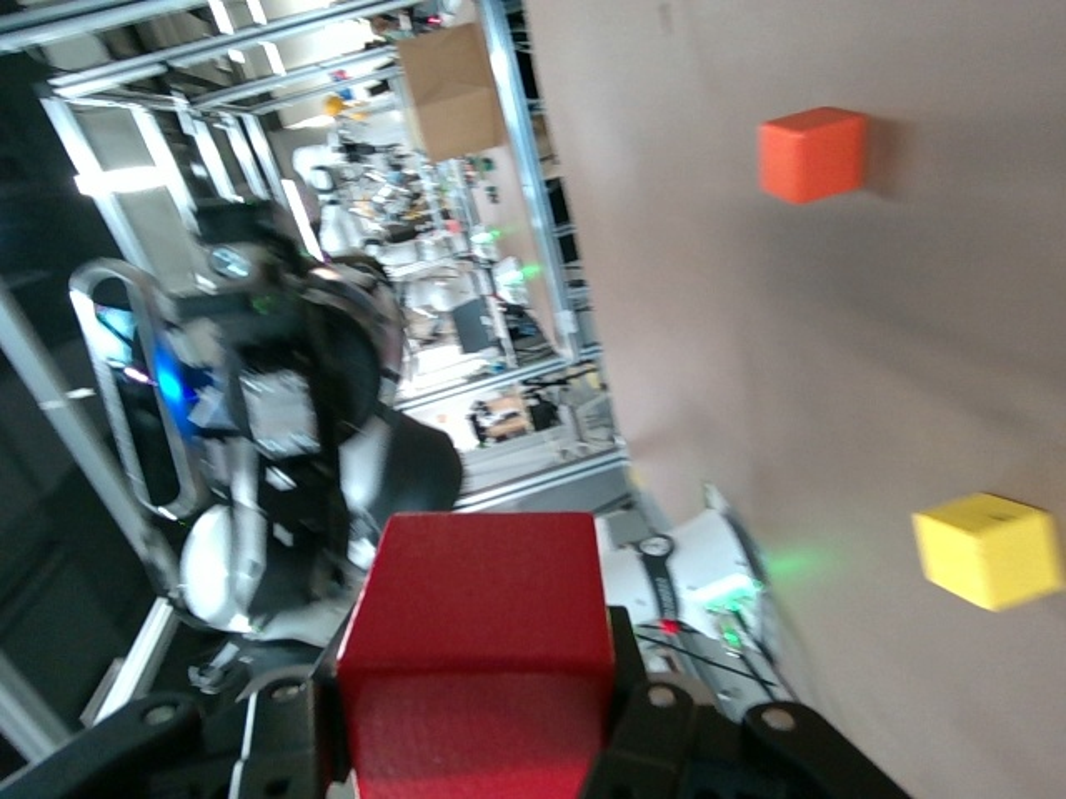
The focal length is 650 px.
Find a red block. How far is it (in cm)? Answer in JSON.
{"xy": [475, 669], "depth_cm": 12.1}
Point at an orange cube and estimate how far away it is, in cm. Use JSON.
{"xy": [811, 150], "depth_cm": 43.3}
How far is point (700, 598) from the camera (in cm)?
92.1
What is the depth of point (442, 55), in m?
2.084
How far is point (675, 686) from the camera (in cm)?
11.7
